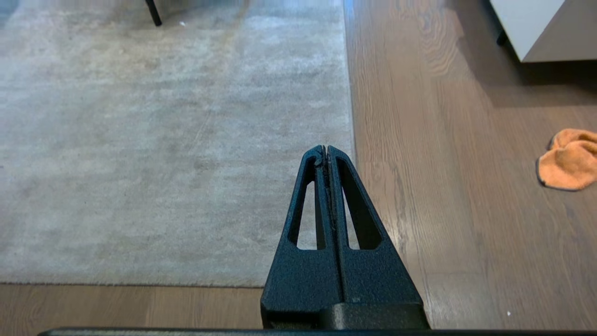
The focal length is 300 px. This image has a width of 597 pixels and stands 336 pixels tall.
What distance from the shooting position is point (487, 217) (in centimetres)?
74.0

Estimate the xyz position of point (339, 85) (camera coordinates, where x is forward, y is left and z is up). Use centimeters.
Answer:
(98.5, -13.2, 29.2)

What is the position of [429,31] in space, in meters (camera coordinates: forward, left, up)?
(1.093, -0.475, 0.522)

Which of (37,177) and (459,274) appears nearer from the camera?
(459,274)

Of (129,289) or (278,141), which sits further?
(278,141)

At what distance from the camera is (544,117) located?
0.876 m

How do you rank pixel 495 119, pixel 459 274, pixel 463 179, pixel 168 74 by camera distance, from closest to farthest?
pixel 459 274, pixel 463 179, pixel 495 119, pixel 168 74

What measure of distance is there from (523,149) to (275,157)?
688 millimetres

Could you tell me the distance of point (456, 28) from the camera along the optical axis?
1.095m

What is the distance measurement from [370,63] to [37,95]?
1175 mm

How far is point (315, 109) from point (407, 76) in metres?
0.332

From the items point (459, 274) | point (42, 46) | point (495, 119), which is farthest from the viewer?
point (42, 46)

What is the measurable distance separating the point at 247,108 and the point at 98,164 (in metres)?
0.479

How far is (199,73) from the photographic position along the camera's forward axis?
1.056 metres

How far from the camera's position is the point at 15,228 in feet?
2.675

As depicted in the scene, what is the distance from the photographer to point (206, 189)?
32.64 inches

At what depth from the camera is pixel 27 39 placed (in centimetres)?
122.2

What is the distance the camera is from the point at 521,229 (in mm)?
719

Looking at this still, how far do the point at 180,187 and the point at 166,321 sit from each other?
1.103 ft

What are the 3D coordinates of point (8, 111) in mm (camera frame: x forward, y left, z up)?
(1029, 999, 218)

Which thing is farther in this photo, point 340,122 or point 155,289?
point 340,122

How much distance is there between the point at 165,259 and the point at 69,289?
244mm

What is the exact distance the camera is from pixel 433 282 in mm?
678
